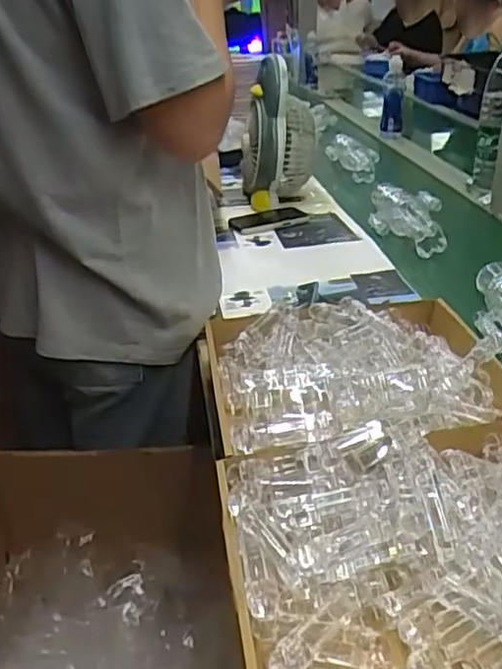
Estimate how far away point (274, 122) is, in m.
1.284
